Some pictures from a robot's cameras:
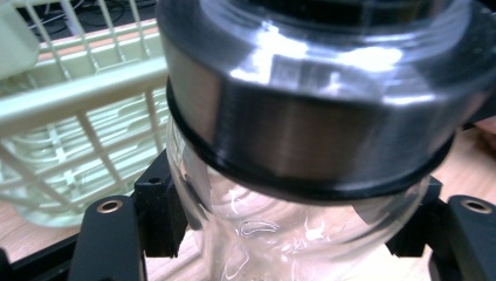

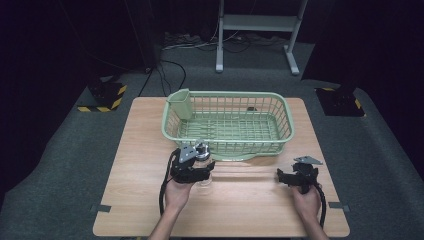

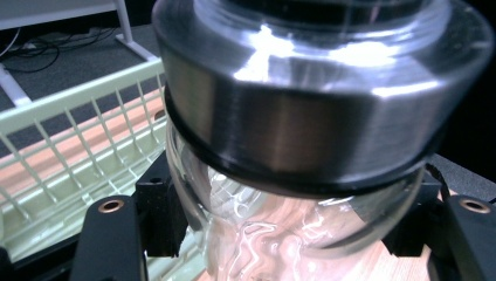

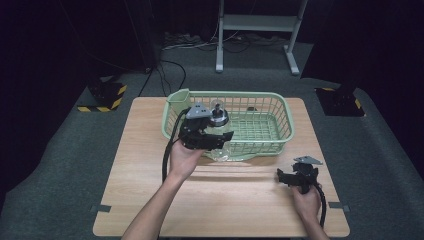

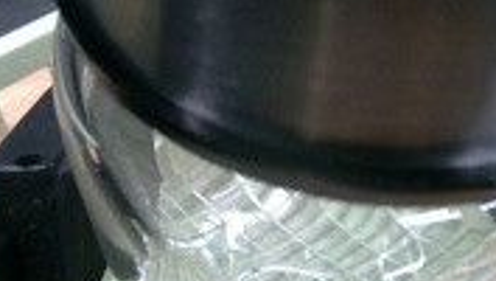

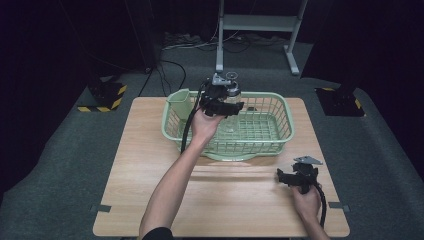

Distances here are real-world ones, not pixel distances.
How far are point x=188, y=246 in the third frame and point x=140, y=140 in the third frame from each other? Best guess: 17.2 centimetres.
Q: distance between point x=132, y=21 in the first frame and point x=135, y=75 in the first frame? I'd say 187.9 centimetres.
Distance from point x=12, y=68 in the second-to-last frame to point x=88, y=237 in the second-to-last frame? Approximately 18.9 centimetres.
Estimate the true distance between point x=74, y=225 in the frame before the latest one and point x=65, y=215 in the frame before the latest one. That's roughly 0.3 centimetres.
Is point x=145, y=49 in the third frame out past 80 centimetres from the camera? yep
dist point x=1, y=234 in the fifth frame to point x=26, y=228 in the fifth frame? Roughly 0.3 centimetres.
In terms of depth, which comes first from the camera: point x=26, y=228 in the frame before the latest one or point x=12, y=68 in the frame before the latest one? It looks like point x=26, y=228 in the frame before the latest one is nearer.
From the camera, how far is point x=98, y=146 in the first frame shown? It's roughly 12.9 centimetres from the lens.
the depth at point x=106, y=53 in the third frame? Estimated at 174.1 centimetres.
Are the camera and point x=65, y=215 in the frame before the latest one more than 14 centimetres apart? nope
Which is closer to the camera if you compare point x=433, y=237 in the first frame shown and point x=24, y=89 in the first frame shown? Closer: point x=433, y=237 in the first frame shown
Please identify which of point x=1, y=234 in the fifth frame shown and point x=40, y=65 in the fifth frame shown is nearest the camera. Point x=1, y=234 in the fifth frame shown is closer.
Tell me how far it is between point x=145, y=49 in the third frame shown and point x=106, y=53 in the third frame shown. Just about 25.5 centimetres.
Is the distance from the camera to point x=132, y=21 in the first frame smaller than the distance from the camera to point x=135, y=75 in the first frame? nope
